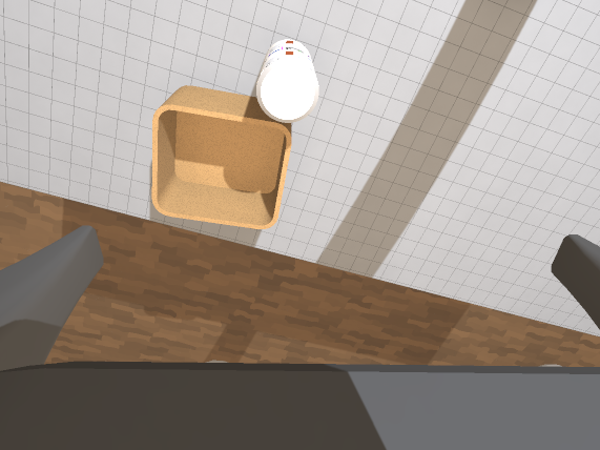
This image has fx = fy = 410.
Is the bin seen at [219, 159] nearer than 90 cm to the camera or not?
Yes
If I'm looking through this camera, how far away is the can seen at [287, 82]?
Approx. 33.1 cm
Can you tell how far point [243, 14] is from the camera?
Approx. 42.3 cm
What's the depth of point [441, 189] in this frame?
Approx. 53.7 cm
From the can seen at [287, 82], how far is the bin seen at [219, 159]?
Approx. 19.8 cm
Point [27, 9] and point [77, 125]: which of them is farther from the lens?
Point [77, 125]
What's the z-distance of point [22, 28] from the camera?
Approx. 42.5 cm
depth of point [380, 128]
Approx. 49.1 cm
